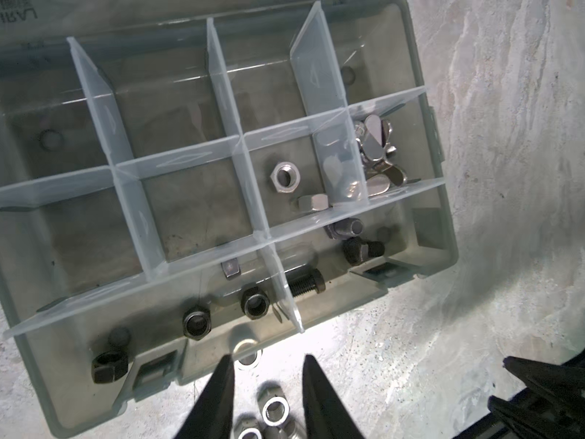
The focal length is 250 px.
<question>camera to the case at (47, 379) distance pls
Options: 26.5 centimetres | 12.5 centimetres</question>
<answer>12.5 centimetres</answer>
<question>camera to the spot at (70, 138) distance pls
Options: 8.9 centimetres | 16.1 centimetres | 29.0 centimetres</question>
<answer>16.1 centimetres</answer>
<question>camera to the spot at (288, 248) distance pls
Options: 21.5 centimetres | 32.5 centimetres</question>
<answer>21.5 centimetres</answer>
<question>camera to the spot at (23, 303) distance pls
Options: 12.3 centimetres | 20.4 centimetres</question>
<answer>12.3 centimetres</answer>
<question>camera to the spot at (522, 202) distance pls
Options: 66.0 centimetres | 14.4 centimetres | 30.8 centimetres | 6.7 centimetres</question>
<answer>30.8 centimetres</answer>
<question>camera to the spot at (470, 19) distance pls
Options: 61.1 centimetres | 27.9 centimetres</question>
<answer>27.9 centimetres</answer>
